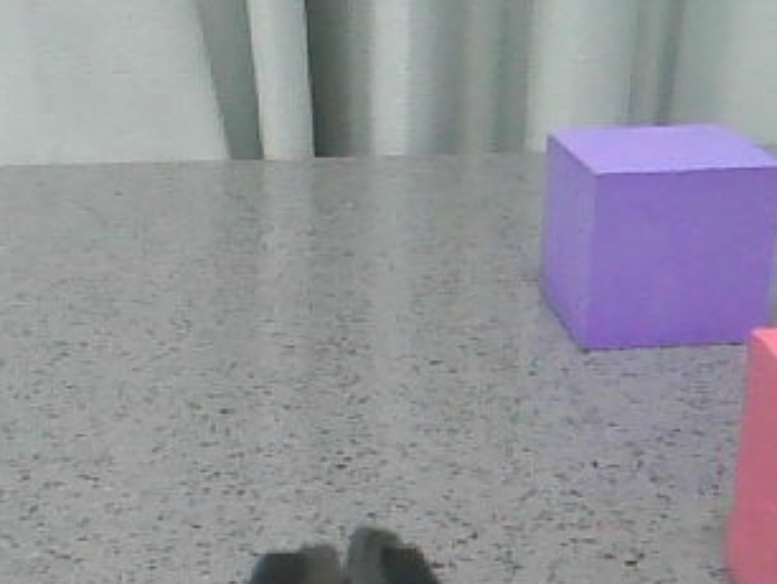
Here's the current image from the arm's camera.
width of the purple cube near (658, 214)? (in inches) 3.1
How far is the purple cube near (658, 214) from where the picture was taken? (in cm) 38.7
